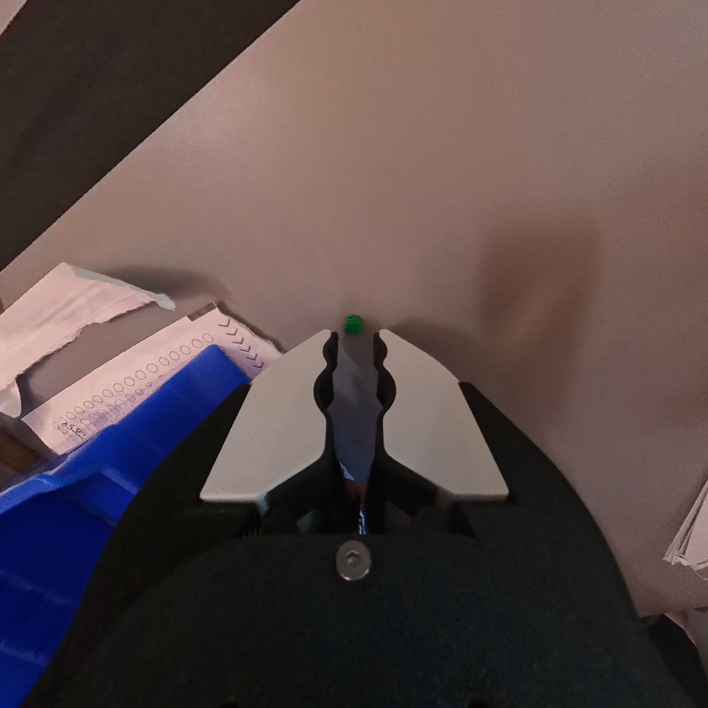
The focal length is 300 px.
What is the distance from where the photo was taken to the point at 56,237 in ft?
0.484

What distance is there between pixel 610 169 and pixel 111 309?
245mm

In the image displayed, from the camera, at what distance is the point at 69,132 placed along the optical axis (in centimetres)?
12.6

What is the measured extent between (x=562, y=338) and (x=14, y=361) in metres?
0.316

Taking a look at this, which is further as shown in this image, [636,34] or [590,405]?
[590,405]

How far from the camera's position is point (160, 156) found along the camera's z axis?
0.130 m

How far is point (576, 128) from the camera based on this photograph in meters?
0.122

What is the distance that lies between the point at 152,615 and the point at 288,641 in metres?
0.021

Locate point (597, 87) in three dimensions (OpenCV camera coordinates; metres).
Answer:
(0.095, -0.103, 0.115)

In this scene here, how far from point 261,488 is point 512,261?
150 mm

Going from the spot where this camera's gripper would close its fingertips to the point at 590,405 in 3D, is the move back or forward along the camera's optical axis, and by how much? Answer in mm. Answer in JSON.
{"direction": "forward", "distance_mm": 46}

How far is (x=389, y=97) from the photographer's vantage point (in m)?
0.119

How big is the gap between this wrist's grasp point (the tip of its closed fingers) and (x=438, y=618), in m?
0.112

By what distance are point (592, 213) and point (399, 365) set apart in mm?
121

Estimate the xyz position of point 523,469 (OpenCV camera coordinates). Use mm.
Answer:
(39, 26, 68)

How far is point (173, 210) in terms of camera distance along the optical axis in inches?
5.54

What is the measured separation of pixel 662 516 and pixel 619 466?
8.3cm

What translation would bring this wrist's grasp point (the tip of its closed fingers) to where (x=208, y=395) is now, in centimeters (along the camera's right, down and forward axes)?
(-6.7, 2.8, -0.7)

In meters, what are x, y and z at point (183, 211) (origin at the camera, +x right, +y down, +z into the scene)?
(-0.081, -0.067, 0.141)

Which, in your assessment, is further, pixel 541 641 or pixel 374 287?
pixel 374 287

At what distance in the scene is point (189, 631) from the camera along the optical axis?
0.042 m

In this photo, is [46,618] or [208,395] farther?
[46,618]

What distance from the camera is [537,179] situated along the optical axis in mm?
131

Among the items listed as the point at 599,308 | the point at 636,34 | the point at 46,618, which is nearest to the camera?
the point at 636,34

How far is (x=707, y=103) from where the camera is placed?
11.7 centimetres

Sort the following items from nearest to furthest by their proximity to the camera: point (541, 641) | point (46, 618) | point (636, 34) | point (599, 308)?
point (541, 641) → point (636, 34) → point (599, 308) → point (46, 618)

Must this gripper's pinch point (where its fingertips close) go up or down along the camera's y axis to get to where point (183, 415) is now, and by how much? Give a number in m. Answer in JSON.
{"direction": "down", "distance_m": 0.034}
